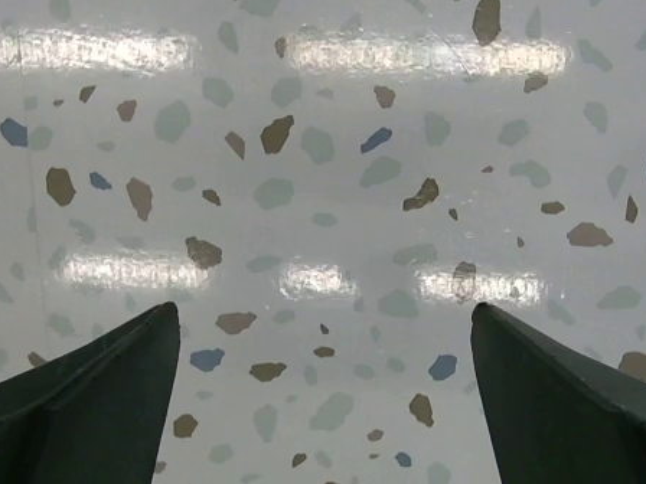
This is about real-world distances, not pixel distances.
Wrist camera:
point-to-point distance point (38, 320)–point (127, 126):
5 in.
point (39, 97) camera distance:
11 in.
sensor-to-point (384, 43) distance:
10 in.
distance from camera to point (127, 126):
11 in.
